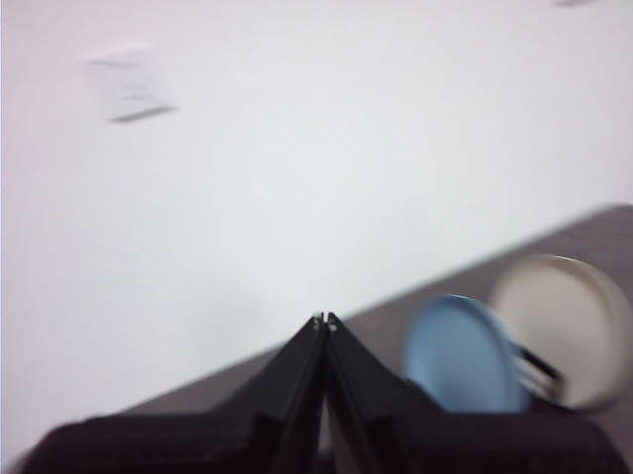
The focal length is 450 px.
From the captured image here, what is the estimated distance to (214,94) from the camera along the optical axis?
0.75 metres

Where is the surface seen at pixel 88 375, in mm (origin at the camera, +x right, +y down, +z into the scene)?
(-404, 238, 777)

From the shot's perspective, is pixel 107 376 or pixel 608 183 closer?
pixel 107 376

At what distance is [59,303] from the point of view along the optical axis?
0.74 metres

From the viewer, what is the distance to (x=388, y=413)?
0.08m

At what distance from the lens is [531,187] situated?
39.48 inches

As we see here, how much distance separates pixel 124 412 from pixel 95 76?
57.7cm

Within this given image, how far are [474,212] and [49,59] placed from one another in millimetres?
822

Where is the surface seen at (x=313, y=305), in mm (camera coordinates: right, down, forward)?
(-22, 138, 905)

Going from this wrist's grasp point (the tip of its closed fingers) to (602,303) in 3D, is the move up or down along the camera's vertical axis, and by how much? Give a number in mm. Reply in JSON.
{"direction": "down", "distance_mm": 55}

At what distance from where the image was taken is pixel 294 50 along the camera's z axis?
0.78m

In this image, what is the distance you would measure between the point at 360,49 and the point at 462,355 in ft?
1.82

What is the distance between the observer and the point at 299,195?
2.726 feet

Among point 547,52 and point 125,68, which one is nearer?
point 125,68

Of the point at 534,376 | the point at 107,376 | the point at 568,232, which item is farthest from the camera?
the point at 568,232

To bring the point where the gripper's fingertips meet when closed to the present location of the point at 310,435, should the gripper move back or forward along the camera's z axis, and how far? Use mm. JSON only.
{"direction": "back", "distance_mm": 26}

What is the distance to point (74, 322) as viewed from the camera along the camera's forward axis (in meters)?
0.75

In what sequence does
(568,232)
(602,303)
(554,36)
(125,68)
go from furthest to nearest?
(568,232), (554,36), (125,68), (602,303)

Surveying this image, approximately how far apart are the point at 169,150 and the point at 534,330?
2.066 feet

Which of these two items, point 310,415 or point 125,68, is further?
point 125,68

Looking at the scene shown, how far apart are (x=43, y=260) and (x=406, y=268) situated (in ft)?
2.19

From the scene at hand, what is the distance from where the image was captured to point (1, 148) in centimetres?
68.0

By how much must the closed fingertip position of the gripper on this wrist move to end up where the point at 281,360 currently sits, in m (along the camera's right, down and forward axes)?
(-0.009, 0.001, -0.033)

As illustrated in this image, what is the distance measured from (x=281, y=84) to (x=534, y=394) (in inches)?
24.50

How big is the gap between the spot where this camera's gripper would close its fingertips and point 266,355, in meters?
0.78

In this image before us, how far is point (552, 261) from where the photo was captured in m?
0.62

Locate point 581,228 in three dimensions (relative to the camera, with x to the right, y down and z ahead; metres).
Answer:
(0.574, -0.020, 1.007)
